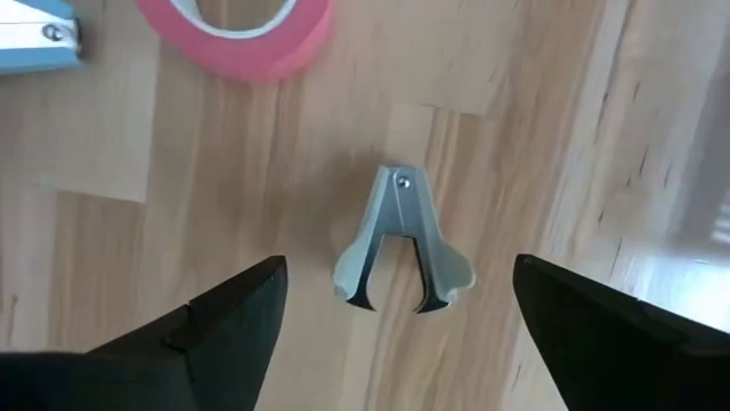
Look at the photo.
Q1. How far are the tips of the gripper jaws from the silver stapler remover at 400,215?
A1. approximately 33 mm

